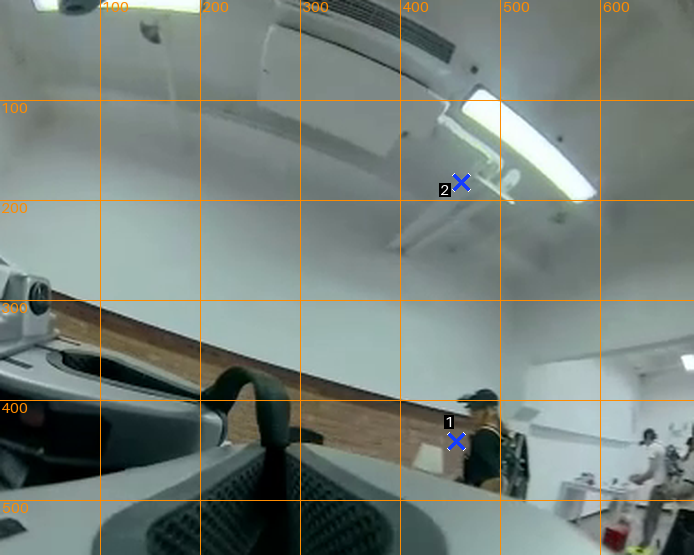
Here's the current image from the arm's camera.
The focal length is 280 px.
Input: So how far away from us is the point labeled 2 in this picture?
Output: roughly 6.5 feet
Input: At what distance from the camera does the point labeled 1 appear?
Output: roughly 8.4 feet
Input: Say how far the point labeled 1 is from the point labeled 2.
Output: roughly 7.8 feet
